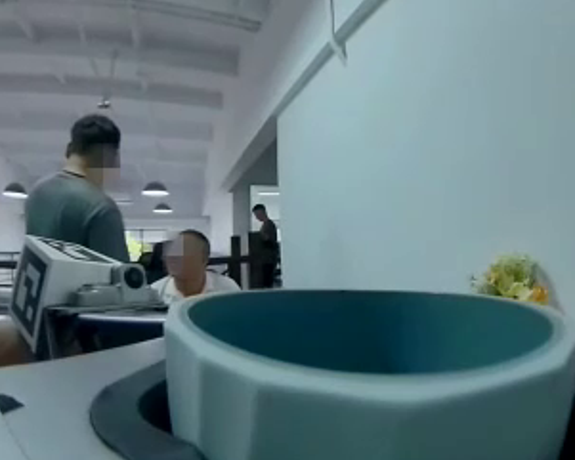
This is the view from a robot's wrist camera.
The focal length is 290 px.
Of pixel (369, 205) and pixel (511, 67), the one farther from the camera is pixel (369, 205).
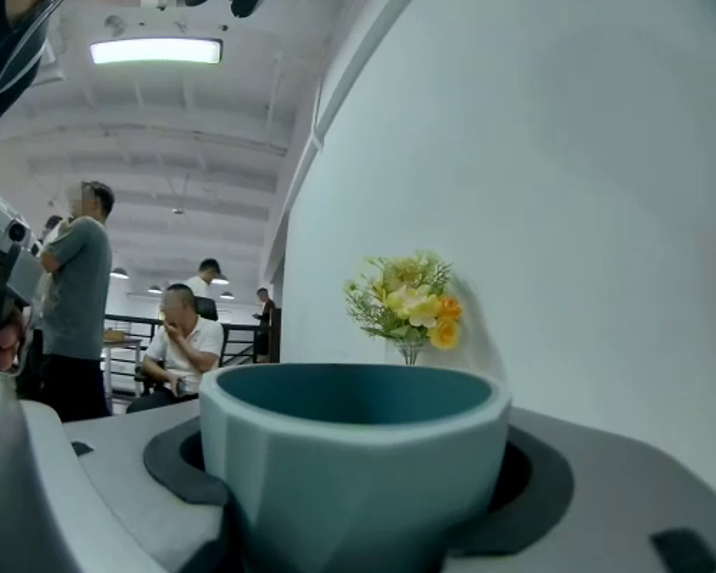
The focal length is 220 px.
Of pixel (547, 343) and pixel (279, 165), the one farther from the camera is pixel (279, 165).
